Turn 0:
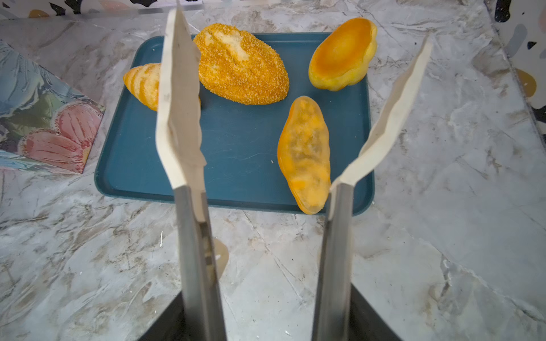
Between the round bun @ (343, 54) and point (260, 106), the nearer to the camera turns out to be the round bun @ (343, 54).
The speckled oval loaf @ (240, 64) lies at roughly 24.9 cm from the camera.
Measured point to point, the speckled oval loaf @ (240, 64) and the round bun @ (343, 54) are 13.1 cm apart.
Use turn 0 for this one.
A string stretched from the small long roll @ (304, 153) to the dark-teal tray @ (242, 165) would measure 9.0 cm.
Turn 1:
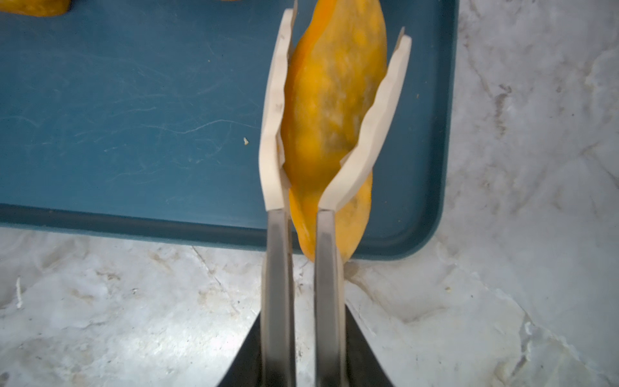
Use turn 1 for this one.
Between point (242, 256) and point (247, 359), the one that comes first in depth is point (247, 359).
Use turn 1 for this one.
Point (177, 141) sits 13.9 cm from the camera.
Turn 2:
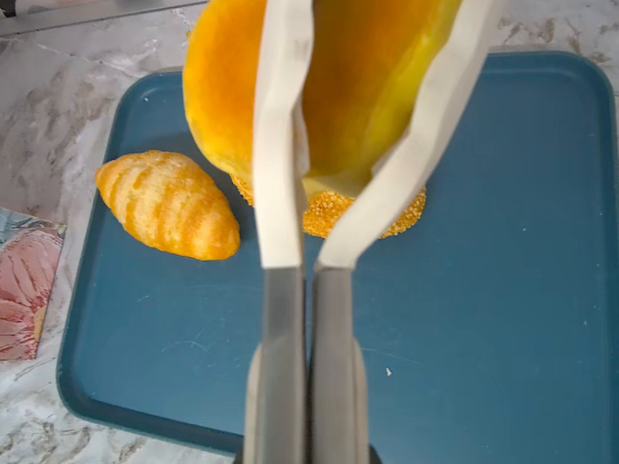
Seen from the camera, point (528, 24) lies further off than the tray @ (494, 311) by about 4.4 cm.
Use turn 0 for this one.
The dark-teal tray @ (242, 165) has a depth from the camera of 26.3 cm.
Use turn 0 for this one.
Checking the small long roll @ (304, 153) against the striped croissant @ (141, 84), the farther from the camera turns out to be the striped croissant.
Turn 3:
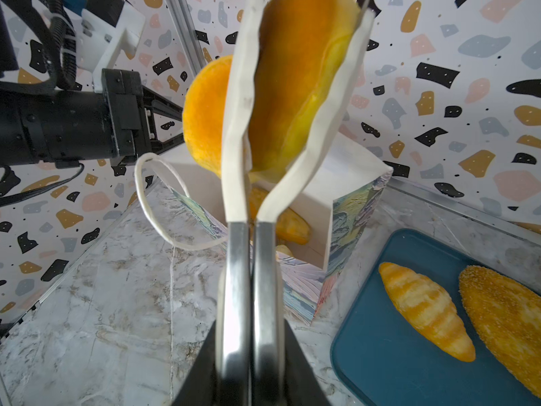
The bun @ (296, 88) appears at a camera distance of 9.0 cm.
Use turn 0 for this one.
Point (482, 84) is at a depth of 27.1 cm.
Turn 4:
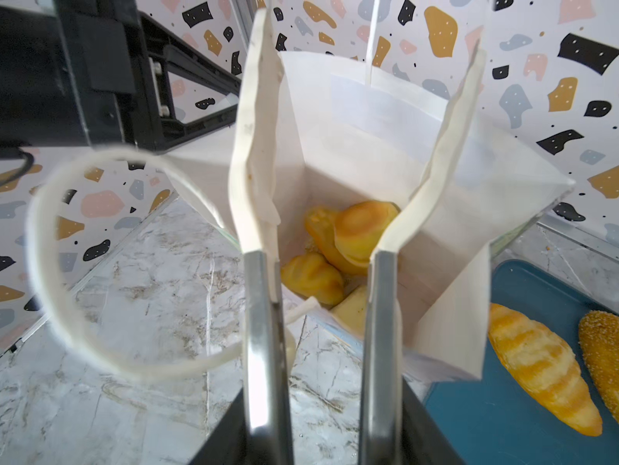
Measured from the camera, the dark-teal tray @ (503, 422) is 28.2 cm away.
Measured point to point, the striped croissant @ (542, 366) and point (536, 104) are 29.7 cm apart.
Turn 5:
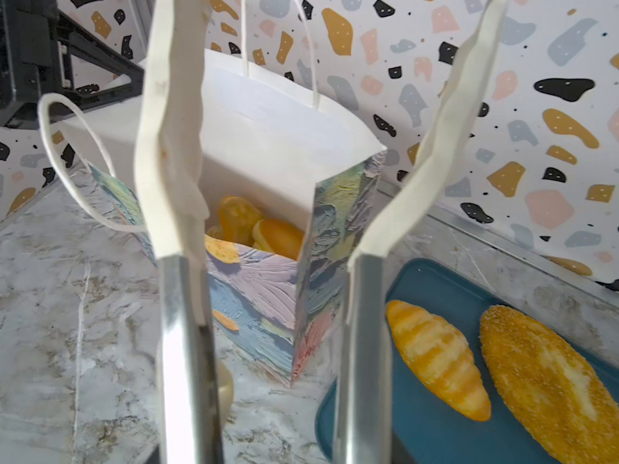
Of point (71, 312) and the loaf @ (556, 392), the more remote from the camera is point (71, 312).
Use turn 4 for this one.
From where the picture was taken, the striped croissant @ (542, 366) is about 26.2 cm away.
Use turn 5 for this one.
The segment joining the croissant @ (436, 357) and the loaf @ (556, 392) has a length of 10.8 cm.
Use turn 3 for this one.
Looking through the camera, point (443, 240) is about 43.4 cm away.
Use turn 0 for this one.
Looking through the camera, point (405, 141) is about 25.8 cm away.
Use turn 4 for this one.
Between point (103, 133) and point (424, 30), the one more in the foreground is point (103, 133).
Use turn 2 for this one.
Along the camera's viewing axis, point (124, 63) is 39.8 cm out.
